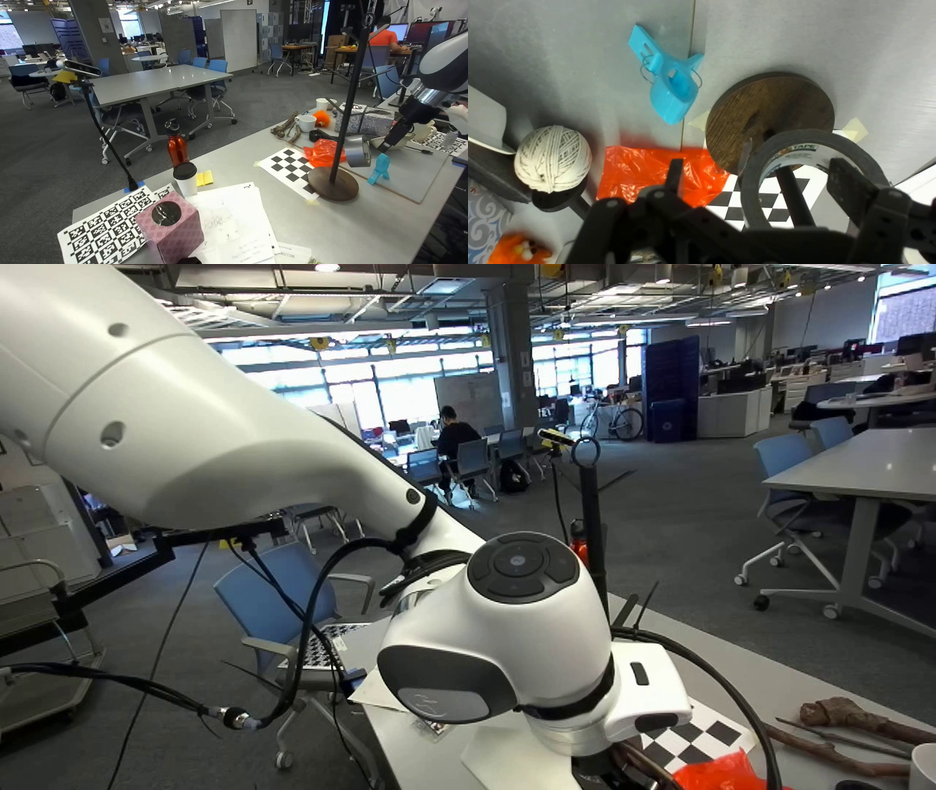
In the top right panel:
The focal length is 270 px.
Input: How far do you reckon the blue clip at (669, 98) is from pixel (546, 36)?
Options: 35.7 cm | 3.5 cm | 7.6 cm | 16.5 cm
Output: 16.5 cm
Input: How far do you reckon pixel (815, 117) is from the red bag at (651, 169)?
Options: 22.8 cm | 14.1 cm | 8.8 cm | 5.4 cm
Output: 22.8 cm
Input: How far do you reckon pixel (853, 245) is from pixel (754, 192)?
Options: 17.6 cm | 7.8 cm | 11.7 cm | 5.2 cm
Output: 11.7 cm
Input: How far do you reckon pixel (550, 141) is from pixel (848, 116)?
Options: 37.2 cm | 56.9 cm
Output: 37.2 cm
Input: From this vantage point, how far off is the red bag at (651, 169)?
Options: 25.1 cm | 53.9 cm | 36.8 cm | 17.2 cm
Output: 36.8 cm
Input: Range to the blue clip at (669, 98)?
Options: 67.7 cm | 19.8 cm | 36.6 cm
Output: 19.8 cm
